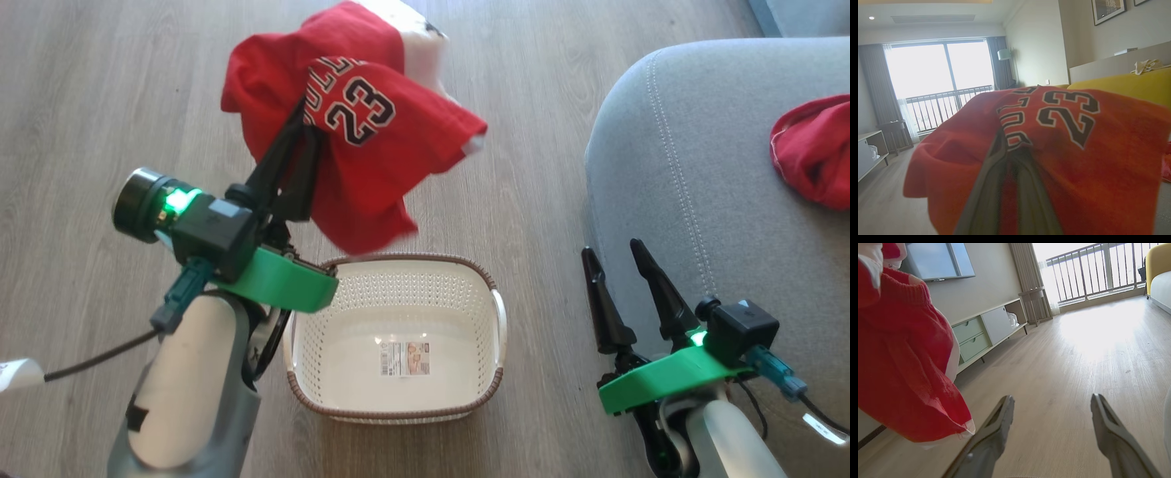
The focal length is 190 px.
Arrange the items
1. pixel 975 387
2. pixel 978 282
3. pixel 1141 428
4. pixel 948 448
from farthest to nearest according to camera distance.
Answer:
pixel 978 282
pixel 975 387
pixel 948 448
pixel 1141 428

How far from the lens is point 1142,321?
1.640m

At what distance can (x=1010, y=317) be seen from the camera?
2341 millimetres

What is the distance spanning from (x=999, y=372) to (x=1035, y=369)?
357 millimetres

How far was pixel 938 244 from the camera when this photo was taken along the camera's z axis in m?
1.948

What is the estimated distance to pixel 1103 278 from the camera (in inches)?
118.05

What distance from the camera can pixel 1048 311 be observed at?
123.80 inches

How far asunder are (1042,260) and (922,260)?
6.342ft

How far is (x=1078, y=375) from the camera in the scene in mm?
1175

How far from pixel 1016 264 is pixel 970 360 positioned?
2.172 m

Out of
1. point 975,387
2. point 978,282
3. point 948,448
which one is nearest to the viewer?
point 948,448

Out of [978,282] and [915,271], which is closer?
[915,271]

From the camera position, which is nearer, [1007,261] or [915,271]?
[915,271]

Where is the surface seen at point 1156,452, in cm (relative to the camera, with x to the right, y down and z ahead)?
(46.2, 30.0, 54.2)

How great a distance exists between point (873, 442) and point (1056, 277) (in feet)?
10.316

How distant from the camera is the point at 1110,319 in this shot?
6.742 feet

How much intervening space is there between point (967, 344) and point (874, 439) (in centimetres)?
89.6

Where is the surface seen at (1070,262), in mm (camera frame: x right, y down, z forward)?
(912, -1598, 3071)

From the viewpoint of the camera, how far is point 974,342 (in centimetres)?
178.8

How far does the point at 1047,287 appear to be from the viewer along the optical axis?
3135 mm

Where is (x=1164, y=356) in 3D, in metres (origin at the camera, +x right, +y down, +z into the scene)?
(0.892, -0.030, 1.005)

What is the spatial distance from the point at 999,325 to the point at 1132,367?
4.625 feet

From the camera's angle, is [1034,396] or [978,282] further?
[978,282]
